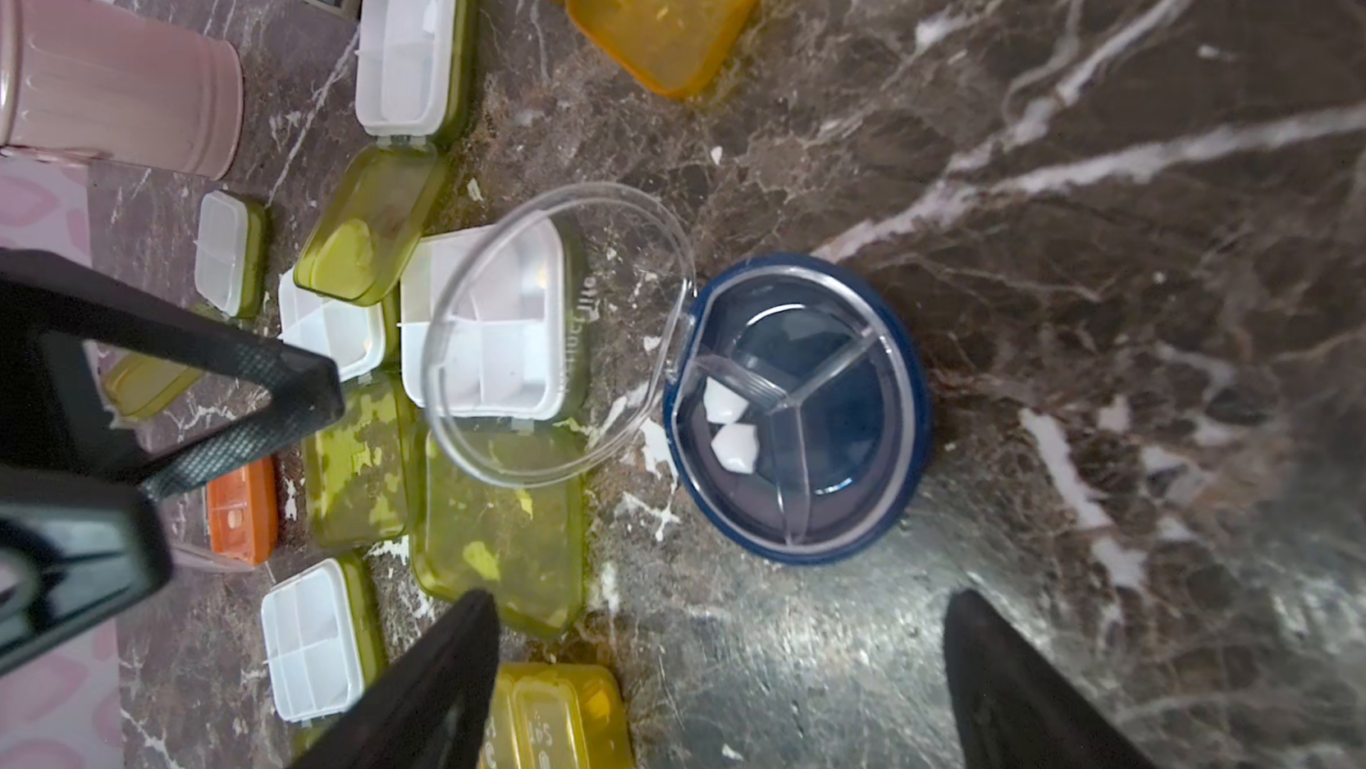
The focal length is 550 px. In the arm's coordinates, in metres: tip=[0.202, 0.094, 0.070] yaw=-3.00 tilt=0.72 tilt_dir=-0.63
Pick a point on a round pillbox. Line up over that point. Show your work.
Round pillbox: at (820, 425)
Spot straight below the gripper: (822, 530)
Offset right in the image: about -0.003 m
Offset up in the image: about 0.023 m
Image right, in the arm's axes = (cos(yaw), sin(yaw)) = (cos(-3.00), sin(-3.00)) = (-0.990, -0.141)
Image up, in the arm's axes = (-sin(yaw), cos(yaw)) = (0.141, -0.990)
Move = offset right * image right + offset up * image up = -0.003 * (-0.990, -0.141) + 0.023 * (0.141, -0.990) = (0.006, -0.022) m
Goal = tip + move = (0.202, 0.094) + (0.006, -0.022) = (0.208, 0.072) m
Distance to move = sqrt(0.006^2 + (-0.022)^2) = 0.023 m
Lined up before the move (within 0.02 m)? 0.023 >= 0.02, so no
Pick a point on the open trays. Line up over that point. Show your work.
Open trays: at (405, 49)
Spot straight below the gripper: (822, 530)
Offset right in the image: about -0.184 m
Offset up in the image: about 0.153 m
Image right, in the arm's axes = (cos(yaw), sin(yaw)) = (cos(-3.00), sin(-3.00)) = (-0.990, -0.141)
Image up, in the arm's axes = (-sin(yaw), cos(yaw)) = (0.141, -0.990)
Move = offset right * image right + offset up * image up = -0.184 * (-0.990, -0.141) + 0.153 * (0.141, -0.990) = (0.204, -0.126) m
Goal = tip + move = (0.202, 0.094) + (0.204, -0.126) = (0.406, -0.032) m
Distance to move = sqrt(0.204^2 + (-0.126)^2) = 0.240 m
Lined up before the move (within 0.02 m)? 0.240 >= 0.02, so no
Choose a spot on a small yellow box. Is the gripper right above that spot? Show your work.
Small yellow box: at (556, 733)
Spot straight below the gripper: (822, 530)
Offset right in the image: about -0.085 m
Offset up in the image: about -0.075 m
Image right, in the arm's axes = (cos(yaw), sin(yaw)) = (cos(-3.00), sin(-3.00)) = (-0.990, -0.141)
Image up, in the arm's axes = (-sin(yaw), cos(yaw)) = (0.141, -0.990)
Move = offset right * image right + offset up * image up = -0.085 * (-0.990, -0.141) + (-0.075) * (0.141, -0.990) = (0.074, 0.086) m
Goal = tip + move = (0.202, 0.094) + (0.074, 0.086) = (0.276, 0.180) m
Distance to move = sqrt(0.074^2 + 0.086^2) = 0.113 m
Lined up (within 0.02 m)? 0.113 >= 0.02, so no
